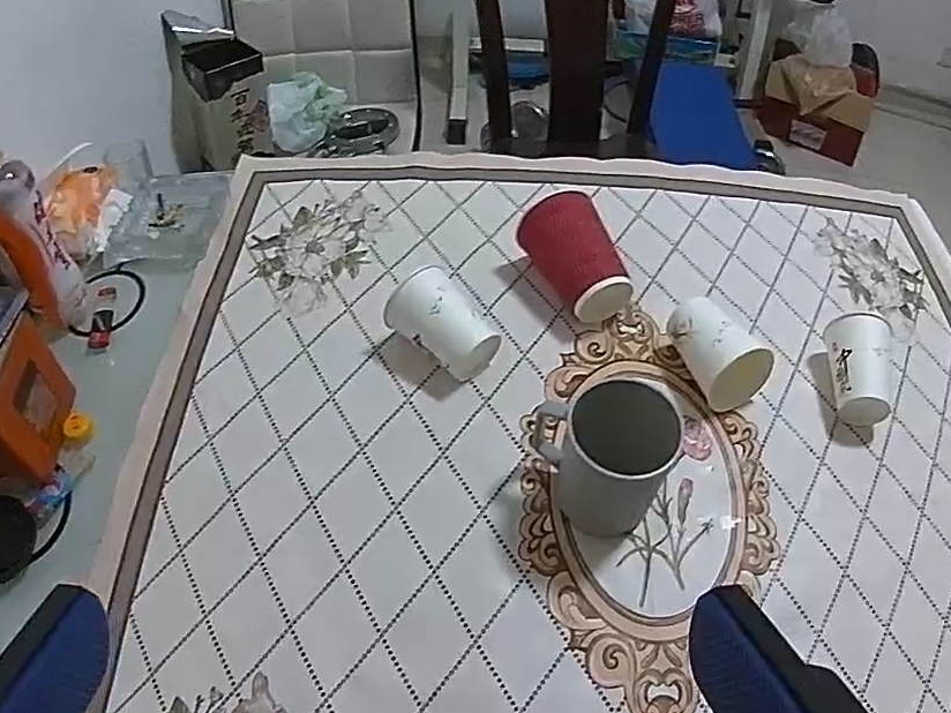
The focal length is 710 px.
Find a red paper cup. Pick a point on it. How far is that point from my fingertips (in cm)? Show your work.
Where the fingertips would meet: at (392, 566), depth: about 13.1 cm
Red paper cup: at (571, 255), depth: about 63.6 cm
Ahead = object depth - fingertip depth = 63.6 - 13.1 = 50.5 cm
Right of the fingertips: about 16.5 cm
Down from the fingertips: about -15.2 cm
Total distance = sqrt(ahead^2 + right^2 + down^2) = sqrt(50.5^2 + 16.5^2 + (-15.2)^2) = 55.3 cm
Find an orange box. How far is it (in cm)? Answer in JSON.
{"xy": [21, 408], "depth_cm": 55.6}
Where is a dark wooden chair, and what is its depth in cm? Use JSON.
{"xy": [575, 16], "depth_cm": 122.5}
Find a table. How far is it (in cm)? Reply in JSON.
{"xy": [344, 639], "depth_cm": 49.5}
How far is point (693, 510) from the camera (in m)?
0.535
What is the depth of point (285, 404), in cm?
63.1
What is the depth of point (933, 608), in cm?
44.7
